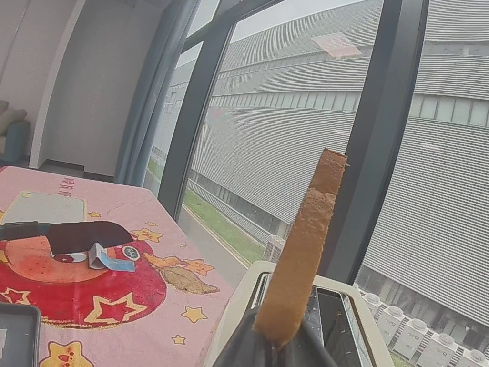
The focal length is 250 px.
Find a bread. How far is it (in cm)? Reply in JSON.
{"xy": [281, 312], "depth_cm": 6.9}
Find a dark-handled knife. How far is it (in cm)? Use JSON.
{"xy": [65, 236], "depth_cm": 36.2}
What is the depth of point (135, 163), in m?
2.164
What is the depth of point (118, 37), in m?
2.895
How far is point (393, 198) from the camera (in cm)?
64.8
